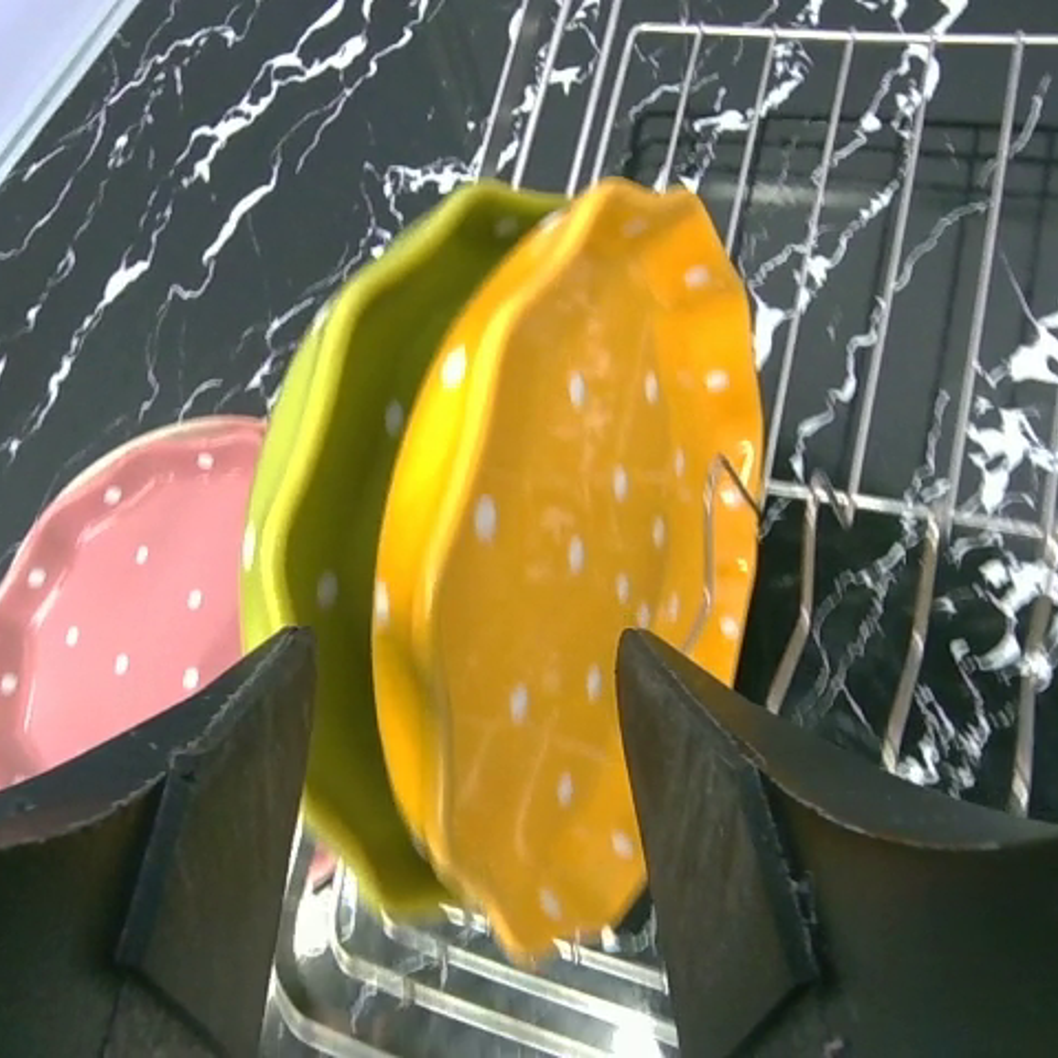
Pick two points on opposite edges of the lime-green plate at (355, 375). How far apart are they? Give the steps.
Actual size: about 13.4 cm
Edge pixels: (327, 842), (427, 217)
Size in the image = sqrt((427 - 327)^2 + (842 - 217)^2) = 633 px
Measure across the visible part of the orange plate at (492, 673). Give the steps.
Actual size: about 16.9 cm
Edge pixels: (502, 941), (629, 183)
Size in the image = sqrt((629 - 502)^2 + (941 - 183)^2) = 769 px
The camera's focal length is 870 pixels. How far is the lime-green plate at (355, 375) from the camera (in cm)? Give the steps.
Distance from the camera = focal length * actual size / size in the image = 870 * 13.4 / 633 = 18.4 cm
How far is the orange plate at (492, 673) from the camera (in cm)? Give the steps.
Distance from the camera = focal length * actual size / size in the image = 870 * 16.9 / 769 = 19.1 cm
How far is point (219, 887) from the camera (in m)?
0.094
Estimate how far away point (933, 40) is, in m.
0.355
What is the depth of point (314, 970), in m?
0.330
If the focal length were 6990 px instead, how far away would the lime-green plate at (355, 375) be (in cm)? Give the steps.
Distance from the camera = focal length * actual size / size in the image = 6990 * 13.4 / 633 = 148.0 cm
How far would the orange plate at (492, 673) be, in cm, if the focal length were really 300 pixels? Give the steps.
Distance from the camera = focal length * actual size / size in the image = 300 * 16.9 / 769 = 6.6 cm
